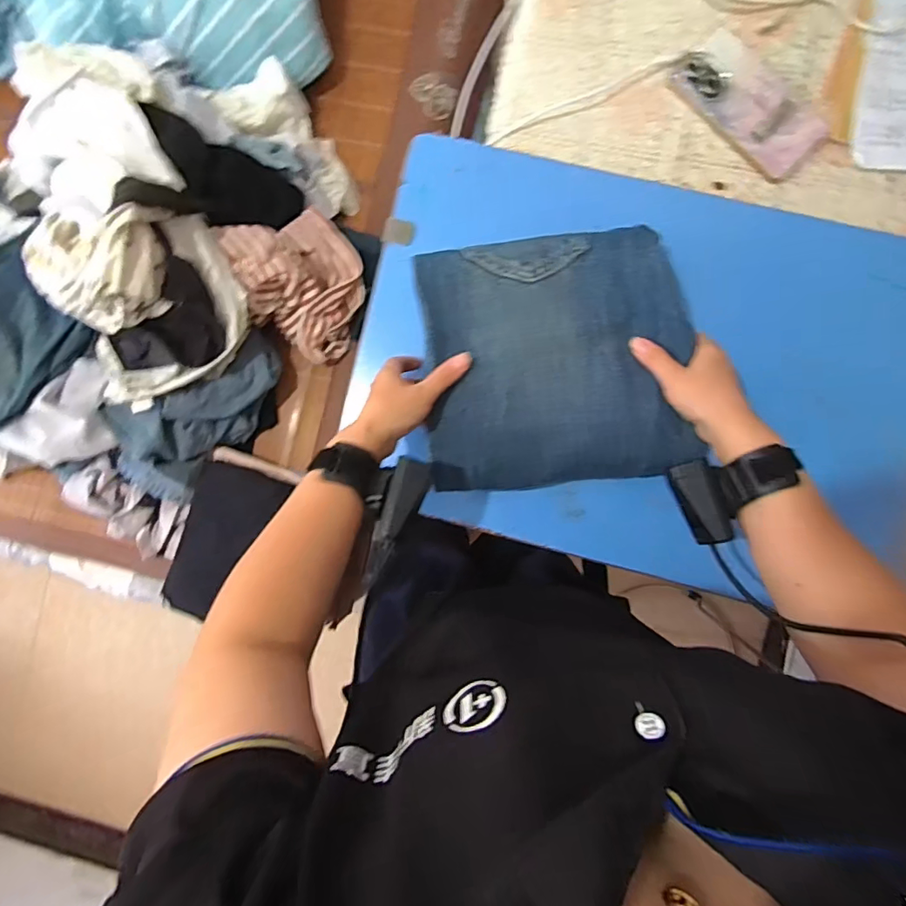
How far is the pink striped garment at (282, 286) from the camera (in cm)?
82.3
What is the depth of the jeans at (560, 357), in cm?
48.9
